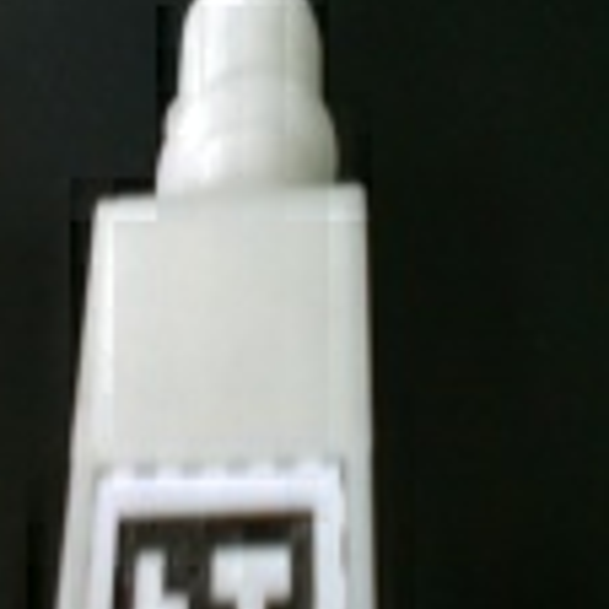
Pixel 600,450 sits 12 cm from the camera.
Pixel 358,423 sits 9 cm from the camera.
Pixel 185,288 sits 9 cm from the camera.
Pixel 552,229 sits 13 cm from the camera.
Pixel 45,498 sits 12 cm from the camera.
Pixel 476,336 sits 12 cm from the camera.
